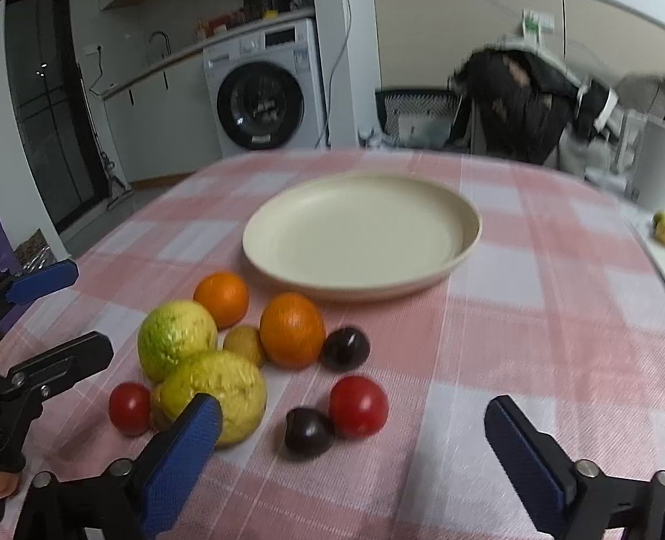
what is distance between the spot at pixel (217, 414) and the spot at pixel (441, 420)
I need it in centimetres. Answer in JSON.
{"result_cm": 10.8}
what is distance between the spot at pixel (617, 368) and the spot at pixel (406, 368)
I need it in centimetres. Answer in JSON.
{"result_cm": 14.3}
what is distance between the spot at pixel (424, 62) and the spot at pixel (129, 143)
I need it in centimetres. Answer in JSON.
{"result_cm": 213.6}
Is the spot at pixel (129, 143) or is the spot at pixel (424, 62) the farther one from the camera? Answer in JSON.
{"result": "spot at pixel (129, 143)"}
